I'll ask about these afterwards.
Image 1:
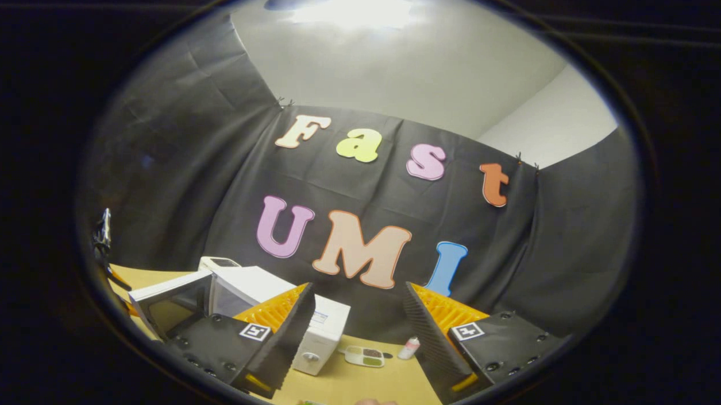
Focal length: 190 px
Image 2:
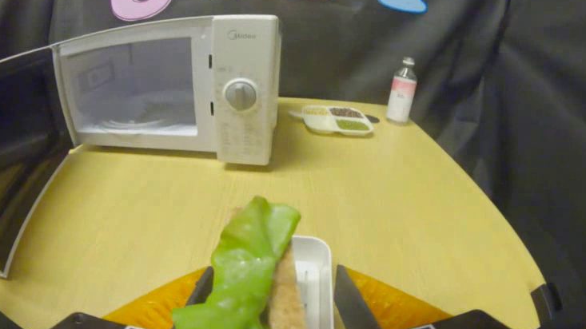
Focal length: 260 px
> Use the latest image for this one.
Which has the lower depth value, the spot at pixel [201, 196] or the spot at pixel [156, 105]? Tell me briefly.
The spot at pixel [201, 196] is the nearer one.
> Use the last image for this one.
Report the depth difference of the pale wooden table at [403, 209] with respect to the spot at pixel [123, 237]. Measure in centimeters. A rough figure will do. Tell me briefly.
The pale wooden table at [403, 209] is 11 cm farther back.
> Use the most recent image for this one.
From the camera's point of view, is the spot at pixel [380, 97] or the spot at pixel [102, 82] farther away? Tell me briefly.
The spot at pixel [380, 97] is more distant.
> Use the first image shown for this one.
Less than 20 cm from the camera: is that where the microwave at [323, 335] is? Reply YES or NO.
NO
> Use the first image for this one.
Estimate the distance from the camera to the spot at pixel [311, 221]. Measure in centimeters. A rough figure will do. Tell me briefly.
83 cm.
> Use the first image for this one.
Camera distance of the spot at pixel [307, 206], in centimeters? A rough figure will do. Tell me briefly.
Estimated at 85 cm.
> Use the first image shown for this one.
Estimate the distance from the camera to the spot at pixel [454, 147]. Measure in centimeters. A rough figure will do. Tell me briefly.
It's about 90 cm away.
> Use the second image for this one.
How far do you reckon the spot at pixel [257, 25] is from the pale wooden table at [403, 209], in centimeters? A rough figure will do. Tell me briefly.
About 36 cm, straight-line.
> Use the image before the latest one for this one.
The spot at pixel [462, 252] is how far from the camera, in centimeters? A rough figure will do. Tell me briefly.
Depth: 74 cm.
